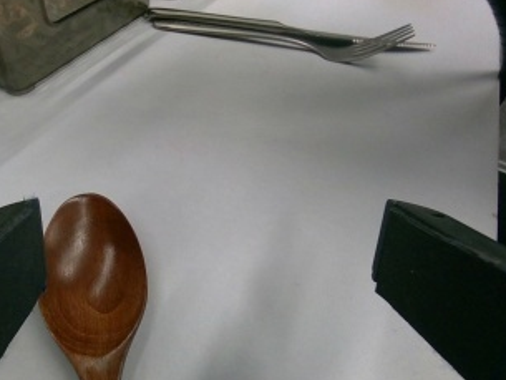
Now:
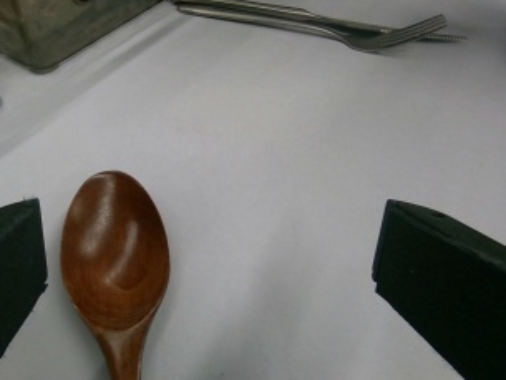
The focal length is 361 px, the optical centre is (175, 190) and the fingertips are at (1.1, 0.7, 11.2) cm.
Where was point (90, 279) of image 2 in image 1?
[68, 304]
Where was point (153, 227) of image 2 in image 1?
[130, 248]
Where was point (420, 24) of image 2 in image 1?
[390, 33]
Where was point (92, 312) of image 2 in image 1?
[69, 339]
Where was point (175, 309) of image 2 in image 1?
[153, 331]
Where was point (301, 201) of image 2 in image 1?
[281, 213]
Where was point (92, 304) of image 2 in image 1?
[69, 330]
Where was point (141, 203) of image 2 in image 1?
[118, 225]
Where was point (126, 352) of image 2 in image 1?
[104, 379]
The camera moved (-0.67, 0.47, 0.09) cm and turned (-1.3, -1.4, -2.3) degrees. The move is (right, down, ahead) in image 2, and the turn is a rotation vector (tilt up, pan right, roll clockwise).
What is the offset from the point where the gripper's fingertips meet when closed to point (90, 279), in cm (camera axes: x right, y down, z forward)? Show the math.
Match in image 1: (68, 304)
Lens distortion: small
Without the rotation = (68, 304) rotated by (1.3, 1.4, 2.3) degrees = (74, 290)
Disparity in x = 74 − 90 = -16 px
Pixels from centre = 74 − 175 = -101 px
Depth = (focal length × move right − pixels from centre × move ahead) ÷ disparity = (361 × (-0.67) − (-101) × 0.09) ÷ (-16) = (-241.87 − (-9.09)) ÷ (-16) = -232.78 ÷ (-16) = 14.5 cm
Right of the camera = (x − centre x) × depth ÷ focal length = (90 − 175) × 14.5 ÷ 361 = -3.4 cm
Down from the camera = (y − centre y) × depth ÷ focal length = (279 − 190) × 14.5 ÷ 361 = 3.6 cm
Offset = (right, down, depth) − fingertips = (-3.4, 3.6, 14.5) − (1.1, 0.7, 11.2) = (-4.5, 2.9, 3.3) cm
If I closed now, would that point be between the fingertips? no
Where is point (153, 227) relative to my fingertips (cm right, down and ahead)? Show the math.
Match in image 1: (130, 248)
Lens distortion: small
Without the rotation = (130, 248) rotated by (1.3, 1.4, 2.3) degrees = (137, 238)
Disparity in x = 137 − 153 = -16 px
Pixels from centre = 137 − 175 = -38 px
Depth = (focal length × move right − pixels from centre × move ahead) ÷ disparity = (361 × (-0.67) − (-38) × 0.09) ÷ (-16) = (-241.87 − (-3.42)) ÷ (-16) = -238.45 ÷ (-16) = 14.9 cm
Right of the camera = (x − centre x) × depth ÷ focal length = (153 − 175) × 14.9 ÷ 361 = -0.9 cm
Down from the camera = (y − centre y) × depth ÷ focal length = (227 − 190) × 14.9 ÷ 361 = 1.5 cm
Offset = (right, down, depth) − fingertips = (-0.9, 1.5, 14.9) − (1.1, 0.7, 11.2) = (-2.0, 0.8, 3.7) cm
If I closed now, would that point be between the fingertips? no
